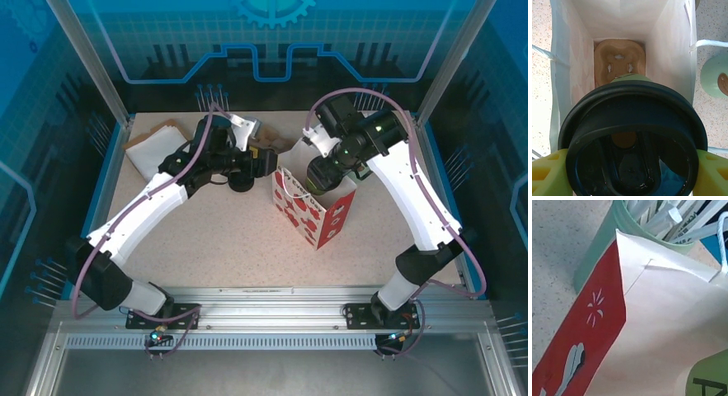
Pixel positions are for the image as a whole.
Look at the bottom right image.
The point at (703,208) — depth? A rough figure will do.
43 centimetres
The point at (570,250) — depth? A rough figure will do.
53 centimetres
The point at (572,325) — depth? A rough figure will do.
21 centimetres
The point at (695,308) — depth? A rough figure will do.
22 centimetres
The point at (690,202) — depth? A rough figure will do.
42 centimetres
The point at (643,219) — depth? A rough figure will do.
37 centimetres
